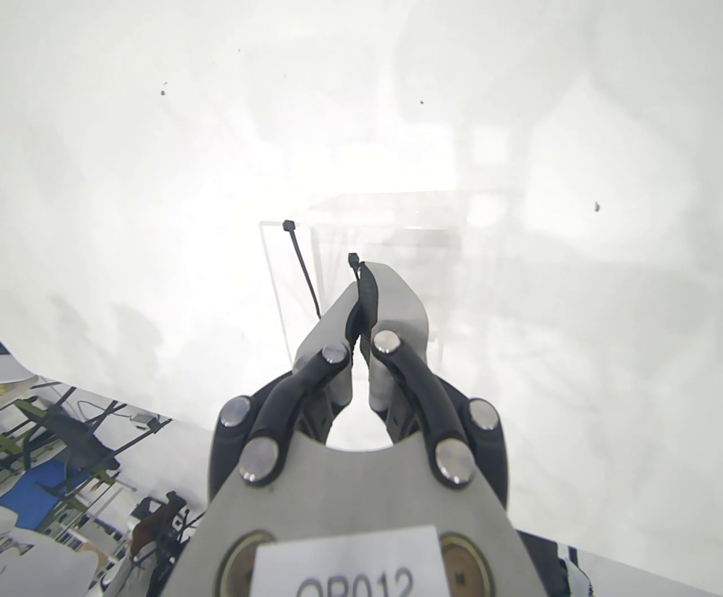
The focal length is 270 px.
I need the actual distance from the point at 642,291 to the white tabletop at 141,169, not the on-screen one.
(A) 37.0 inches (B) 12.5 inches (C) 7.3 inches (D) 21.5 inches
B
Determine whether the point at 600,540 is positioned at a distance of less than 3.6 inches from the camera.
(A) No (B) Yes
A
What's the depth of the point at 570,17 in this frame?
(A) 3.7 inches (B) 7.8 inches
A
